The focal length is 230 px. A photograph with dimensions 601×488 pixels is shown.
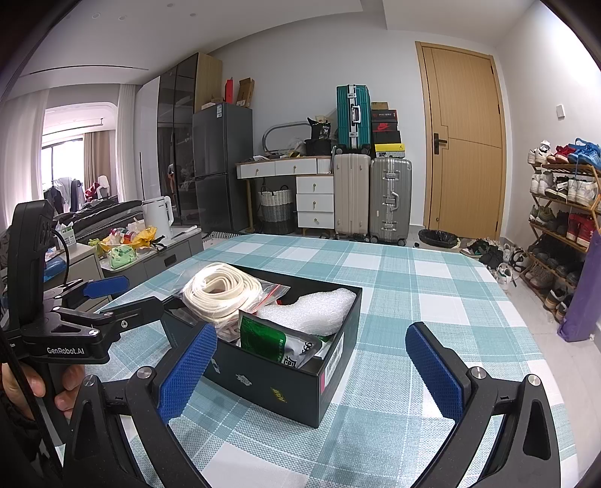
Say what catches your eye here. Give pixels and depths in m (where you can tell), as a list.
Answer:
- green-and-white pouch [276, 344]: 0.152 m
- box [286, 387]: 0.138 m
- clear bag [222, 295]

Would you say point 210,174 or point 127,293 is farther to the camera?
point 210,174

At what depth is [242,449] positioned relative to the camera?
0.127 meters

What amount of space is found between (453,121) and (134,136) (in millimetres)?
4181

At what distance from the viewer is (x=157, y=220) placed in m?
0.965

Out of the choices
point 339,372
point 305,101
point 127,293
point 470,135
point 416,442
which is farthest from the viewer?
point 305,101

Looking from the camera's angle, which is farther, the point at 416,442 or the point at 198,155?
the point at 198,155

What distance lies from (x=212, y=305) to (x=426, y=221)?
237.5 centimetres

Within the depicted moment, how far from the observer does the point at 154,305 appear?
0.144 m

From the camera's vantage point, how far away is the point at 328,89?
1.900 m

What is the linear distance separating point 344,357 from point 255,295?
3.84 inches

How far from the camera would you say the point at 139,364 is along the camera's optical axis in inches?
7.59

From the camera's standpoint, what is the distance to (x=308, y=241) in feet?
1.990

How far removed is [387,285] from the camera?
14.61 inches

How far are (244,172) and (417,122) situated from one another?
70.21 inches

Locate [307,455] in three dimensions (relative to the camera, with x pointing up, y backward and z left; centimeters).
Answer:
(-14.6, -12.6, 0.3)

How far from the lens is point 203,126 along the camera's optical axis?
6.496 feet

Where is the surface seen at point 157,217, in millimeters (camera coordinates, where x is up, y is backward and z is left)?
(218, -963, 780)
